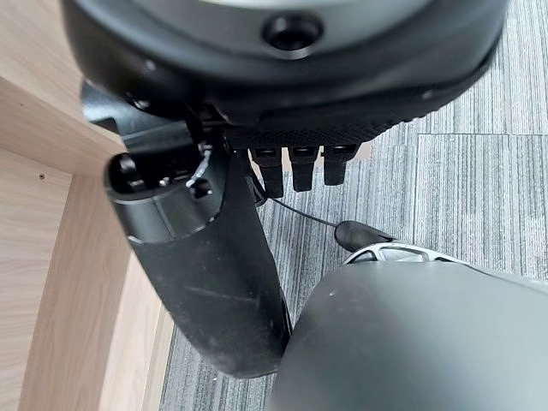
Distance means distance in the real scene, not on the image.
pixel column 398, row 301 distance from pixel column 18, row 247 = 72.0 centimetres.
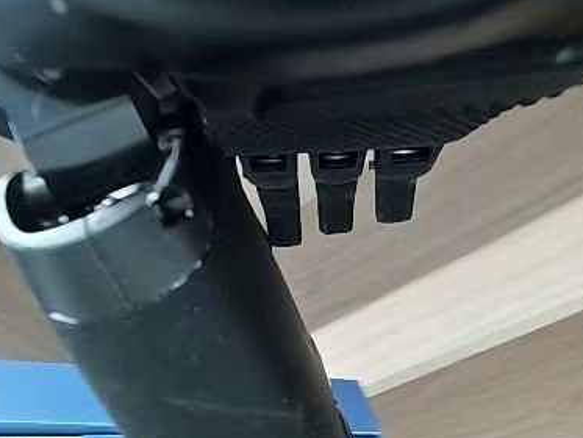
pixel column 153, row 410 distance from pixel column 530, row 221 = 35.9 centimetres.
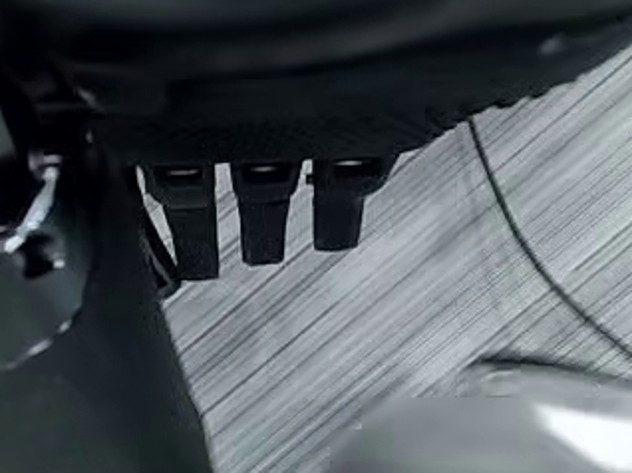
pixel column 523, row 161 distance from pixel column 354, row 328 = 21.8 centimetres.
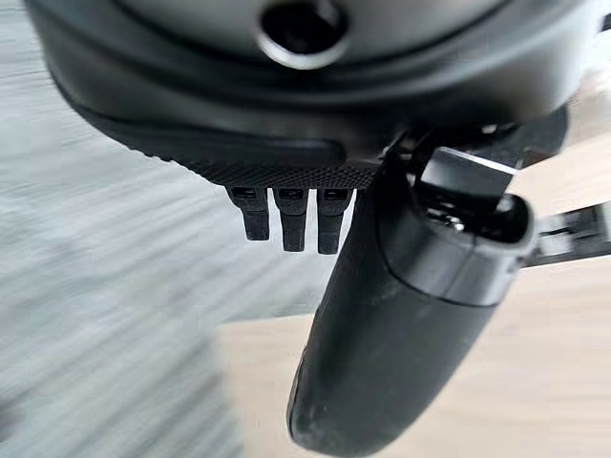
pixel column 364, row 335 distance from pixel column 155, row 148 = 6.0 centimetres.
